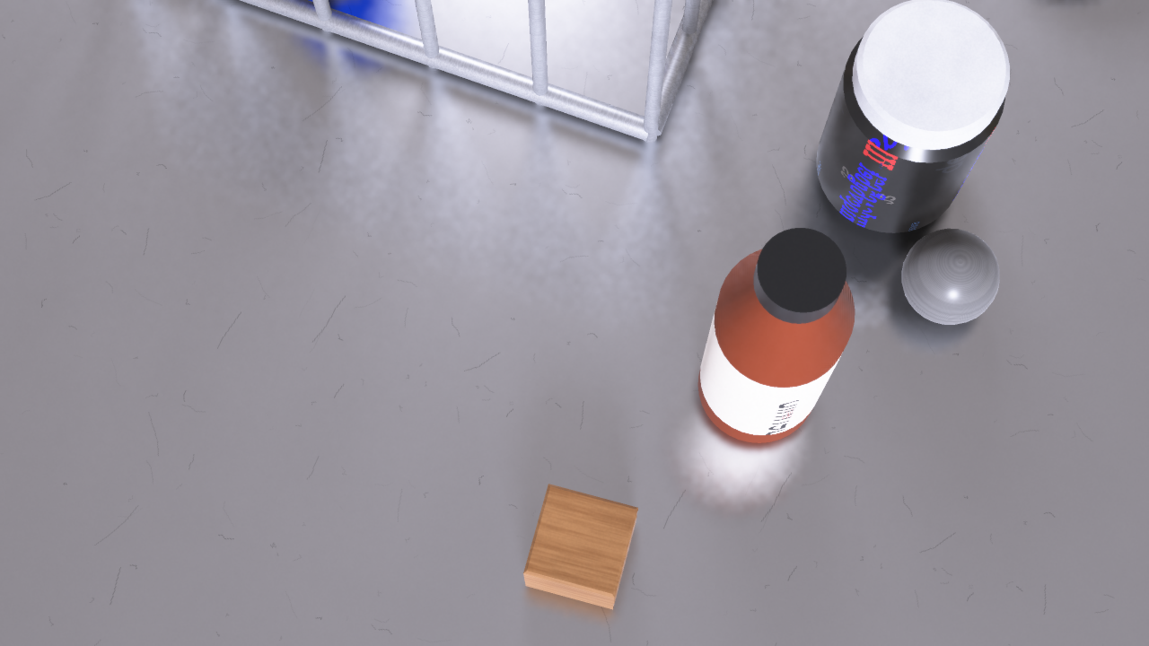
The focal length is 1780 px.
Report the depth value at pixel (1091, 65). Use centimeters. Answer: 78.3 cm
What's the distance from my viewpoint to the jar located at (912, 114)? Use centimeters. Answer: 66.2 cm
How far does the jar located at (912, 114) sit from the block located at (580, 546)? Use centimeters. Answer: 20.7 cm
the camera and pixel (8, 41) less than 40 cm apart? Answer: No
i need the depth for the block located at (580, 546)
Use centimeters. Answer: 68.6 cm
Say the depth of the ball located at (951, 276). Use centimeters. Answer: 71.5 cm
Estimate how far from the lens the bottle located at (776, 336) is. Use centimeters. Answer: 61.6 cm
Estimate depth: pixel (320, 585). Use centimeters. Answer: 71.9 cm
